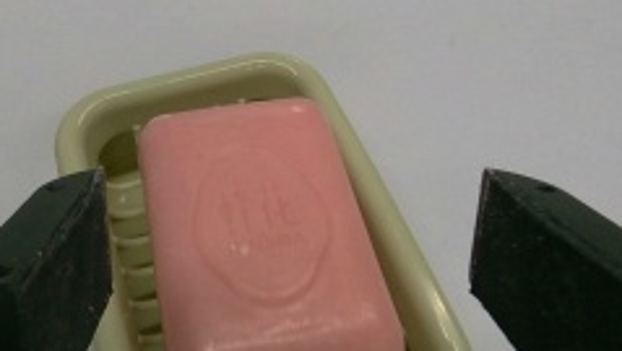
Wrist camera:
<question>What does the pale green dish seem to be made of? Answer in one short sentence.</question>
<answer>It seems to be made of plastic.</answer>
<question>Need the closer of the point at (227, 170) and the point at (402, 24) to the camera.</question>
<answer>The point at (227, 170).</answer>
<question>Need to know the nearer one: the point at (71, 139) or the point at (540, 172).</question>
<answer>The point at (71, 139).</answer>
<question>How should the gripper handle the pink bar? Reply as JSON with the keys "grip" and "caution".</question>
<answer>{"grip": "hold it by its two long sides with gentle, even pressure", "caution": "it may be slippery and can dent if squeezed hard"}</answer>
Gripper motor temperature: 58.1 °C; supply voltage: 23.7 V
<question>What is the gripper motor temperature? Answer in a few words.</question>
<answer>58.1 °C</answer>
<question>The pink soap bar @ (266, 253) and the point at (454, 29): how much farther off is the second one? A rough figure will do.</question>
<answer>111 mm.</answer>
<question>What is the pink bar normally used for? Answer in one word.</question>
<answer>Washing</answer>
